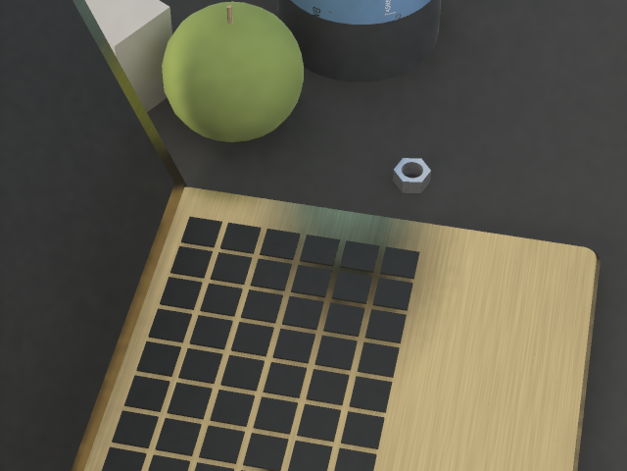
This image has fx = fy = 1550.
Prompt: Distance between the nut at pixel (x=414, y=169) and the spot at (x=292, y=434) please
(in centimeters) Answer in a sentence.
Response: That's roughly 17.4 centimetres.

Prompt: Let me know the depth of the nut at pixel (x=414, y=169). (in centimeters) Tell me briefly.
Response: Estimated at 77.3 centimetres.

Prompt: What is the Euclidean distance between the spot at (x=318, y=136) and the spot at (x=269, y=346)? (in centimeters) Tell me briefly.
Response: Roughly 14.5 centimetres.

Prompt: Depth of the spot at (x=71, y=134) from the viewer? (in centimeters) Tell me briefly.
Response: 65.8 centimetres from the camera.

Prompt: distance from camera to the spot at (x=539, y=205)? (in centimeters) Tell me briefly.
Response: 76.2 centimetres or so.

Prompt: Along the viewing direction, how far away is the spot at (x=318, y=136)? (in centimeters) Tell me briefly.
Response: 79.3 centimetres.

